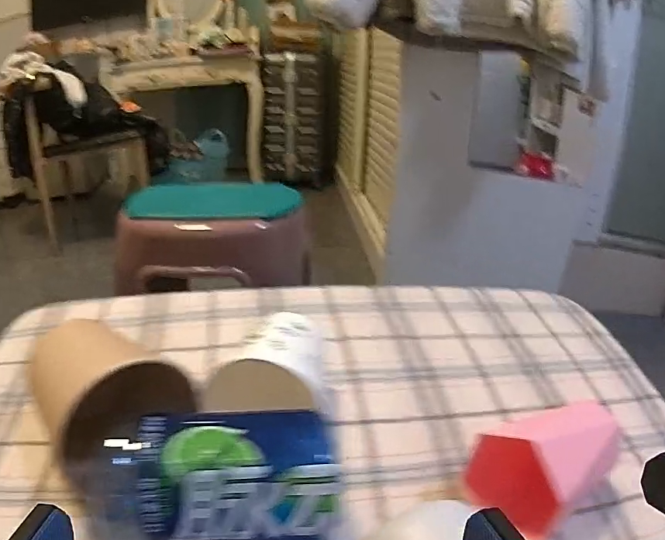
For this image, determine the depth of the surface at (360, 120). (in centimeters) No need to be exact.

The depth is 196 cm.

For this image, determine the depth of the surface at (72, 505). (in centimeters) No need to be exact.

The depth is 22 cm.

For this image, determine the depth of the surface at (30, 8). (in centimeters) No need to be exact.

The depth is 207 cm.

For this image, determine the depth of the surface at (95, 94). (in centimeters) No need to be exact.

The depth is 162 cm.

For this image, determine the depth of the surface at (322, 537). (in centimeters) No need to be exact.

The depth is 19 cm.

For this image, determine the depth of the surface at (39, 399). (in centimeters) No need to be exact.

The depth is 22 cm.

